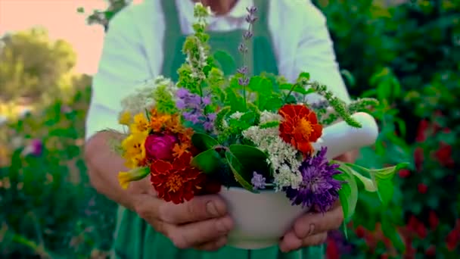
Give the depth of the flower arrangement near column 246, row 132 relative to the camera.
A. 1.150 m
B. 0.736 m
A.
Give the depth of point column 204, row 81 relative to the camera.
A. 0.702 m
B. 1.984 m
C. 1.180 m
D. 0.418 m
C.
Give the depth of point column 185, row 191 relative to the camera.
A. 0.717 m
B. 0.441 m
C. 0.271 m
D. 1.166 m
D.
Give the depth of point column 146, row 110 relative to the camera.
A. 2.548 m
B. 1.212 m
B.
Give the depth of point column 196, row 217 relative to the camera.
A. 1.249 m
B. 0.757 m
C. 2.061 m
A.
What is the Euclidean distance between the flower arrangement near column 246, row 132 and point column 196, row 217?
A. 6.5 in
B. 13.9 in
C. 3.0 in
A.
